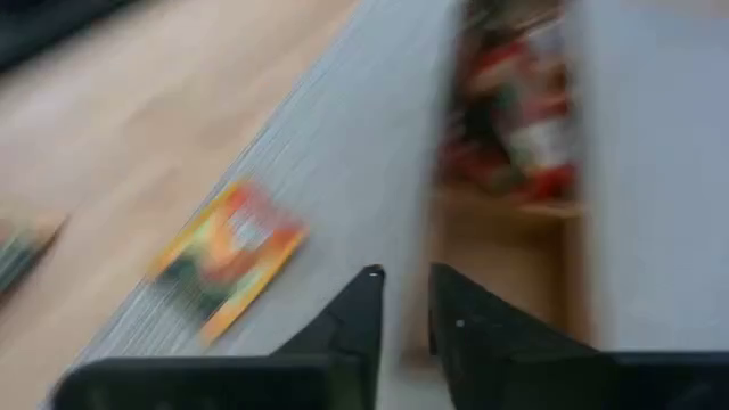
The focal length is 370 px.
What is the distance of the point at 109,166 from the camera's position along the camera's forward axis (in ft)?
0.85

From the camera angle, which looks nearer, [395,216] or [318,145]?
[395,216]

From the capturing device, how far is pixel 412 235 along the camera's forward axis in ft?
0.73

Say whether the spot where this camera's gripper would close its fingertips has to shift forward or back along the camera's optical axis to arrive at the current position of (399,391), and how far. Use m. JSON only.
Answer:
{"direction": "forward", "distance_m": 0.072}

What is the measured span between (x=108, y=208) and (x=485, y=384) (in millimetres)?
262

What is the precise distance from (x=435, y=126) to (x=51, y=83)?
31.7 cm

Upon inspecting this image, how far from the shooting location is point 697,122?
0.837 feet

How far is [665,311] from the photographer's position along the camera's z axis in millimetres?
195

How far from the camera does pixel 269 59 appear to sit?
30.5 cm

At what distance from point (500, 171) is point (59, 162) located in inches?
11.75

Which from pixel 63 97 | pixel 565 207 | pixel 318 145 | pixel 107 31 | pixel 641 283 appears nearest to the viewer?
pixel 565 207

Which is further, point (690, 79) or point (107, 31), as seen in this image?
point (107, 31)

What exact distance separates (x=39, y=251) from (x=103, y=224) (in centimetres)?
3.9

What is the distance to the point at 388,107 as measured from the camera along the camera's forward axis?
0.899 ft

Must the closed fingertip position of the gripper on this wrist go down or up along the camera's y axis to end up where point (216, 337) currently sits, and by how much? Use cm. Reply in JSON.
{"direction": "down", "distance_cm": 5.0}

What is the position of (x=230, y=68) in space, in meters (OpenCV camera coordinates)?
(-0.113, -0.115, 0.302)

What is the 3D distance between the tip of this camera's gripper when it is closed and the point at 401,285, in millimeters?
102

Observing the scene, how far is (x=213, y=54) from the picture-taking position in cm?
31.2

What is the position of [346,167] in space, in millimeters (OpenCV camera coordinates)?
(-14, -27, 249)

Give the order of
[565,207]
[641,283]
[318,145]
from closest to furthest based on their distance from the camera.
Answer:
[565,207] < [641,283] < [318,145]

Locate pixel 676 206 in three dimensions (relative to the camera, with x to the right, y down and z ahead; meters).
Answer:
(0.190, -0.001, 0.225)

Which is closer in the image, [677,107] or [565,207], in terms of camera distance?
[565,207]

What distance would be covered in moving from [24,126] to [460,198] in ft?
1.08

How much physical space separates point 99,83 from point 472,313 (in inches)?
13.95

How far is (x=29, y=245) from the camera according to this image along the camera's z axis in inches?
9.05

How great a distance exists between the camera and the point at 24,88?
11.87 inches

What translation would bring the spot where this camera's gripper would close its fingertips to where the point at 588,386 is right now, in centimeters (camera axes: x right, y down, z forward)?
(1.3, 0.0, -7.1)
